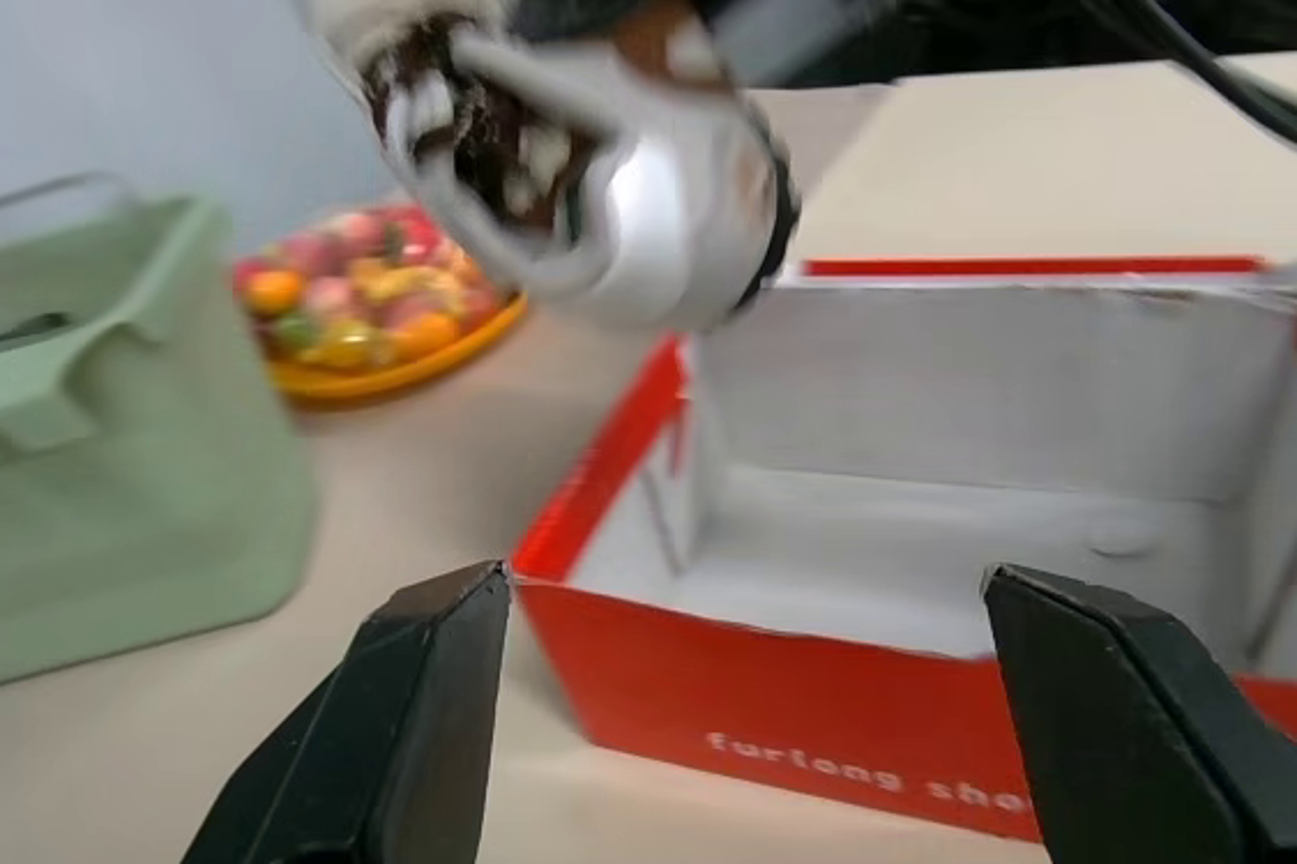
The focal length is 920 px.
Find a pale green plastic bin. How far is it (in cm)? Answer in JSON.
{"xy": [100, 436], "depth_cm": 31.1}
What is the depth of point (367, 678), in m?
0.071
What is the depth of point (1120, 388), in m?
0.291
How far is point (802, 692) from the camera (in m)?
0.226
